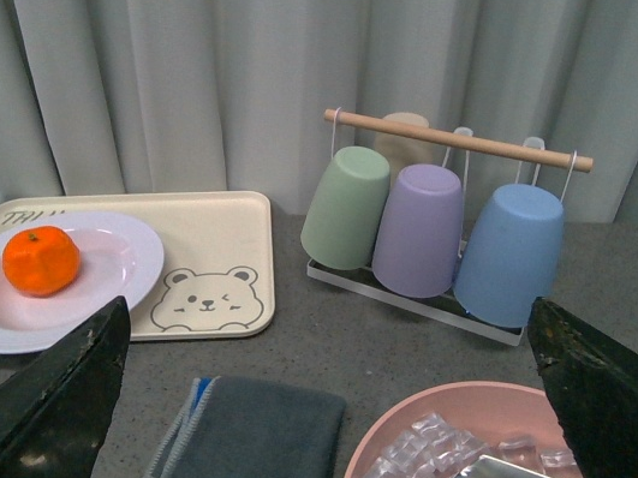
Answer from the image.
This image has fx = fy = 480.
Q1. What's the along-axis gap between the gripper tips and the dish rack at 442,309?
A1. 11.2 inches

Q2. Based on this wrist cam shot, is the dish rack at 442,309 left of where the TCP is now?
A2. no

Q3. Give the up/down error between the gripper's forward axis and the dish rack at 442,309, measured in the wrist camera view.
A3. down by 10.4 inches

